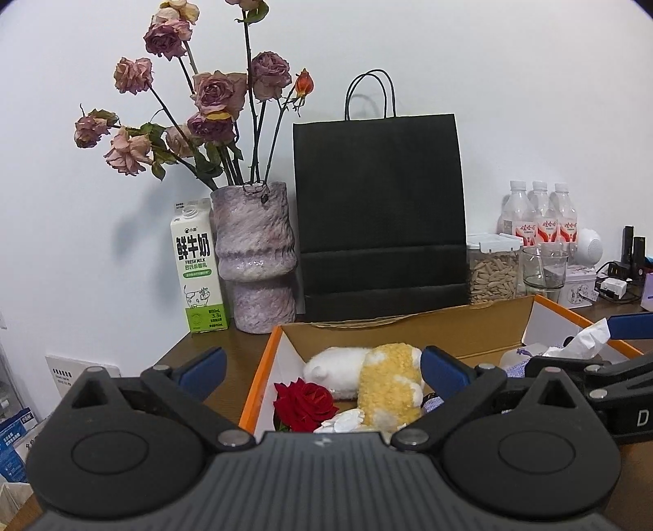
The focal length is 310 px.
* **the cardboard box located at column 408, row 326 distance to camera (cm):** 33.6
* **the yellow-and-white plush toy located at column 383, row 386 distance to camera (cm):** 23.3
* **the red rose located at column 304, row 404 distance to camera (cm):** 21.9
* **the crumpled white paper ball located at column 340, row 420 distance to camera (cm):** 19.7
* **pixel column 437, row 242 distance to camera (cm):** 43.8
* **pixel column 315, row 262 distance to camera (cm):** 46.0
